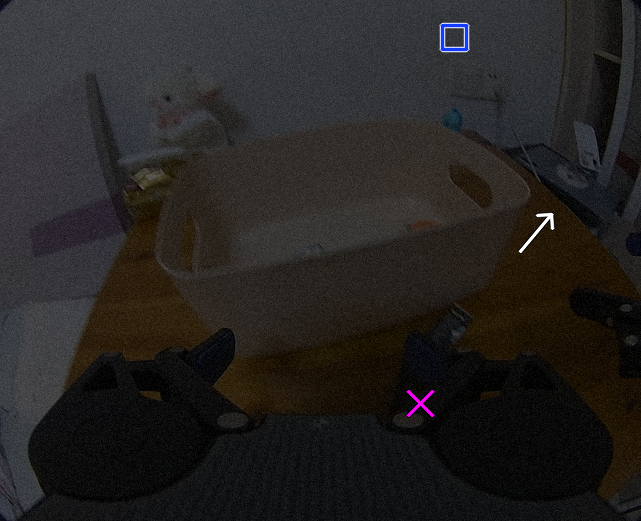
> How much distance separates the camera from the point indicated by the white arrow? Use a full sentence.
The depth at the point indicated by the white arrow is 368 mm.
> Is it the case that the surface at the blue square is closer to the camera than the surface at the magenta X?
No.
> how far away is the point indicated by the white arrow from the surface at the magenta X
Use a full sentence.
The straight-line distance between the surface at the magenta X and the point indicated by the white arrow is 467 mm.
